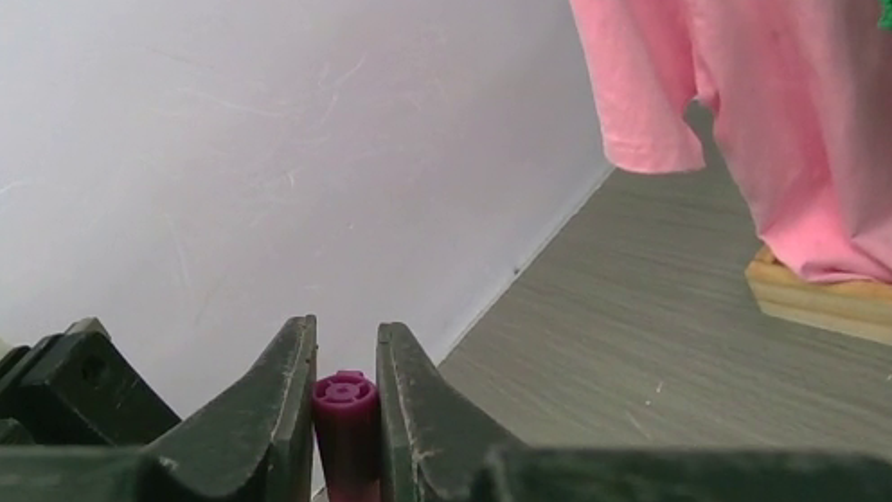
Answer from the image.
1. How far is the magenta-capped pen from where the picture was taken? Answer in cm. Tell me briefly.
It's 12.3 centimeters away.
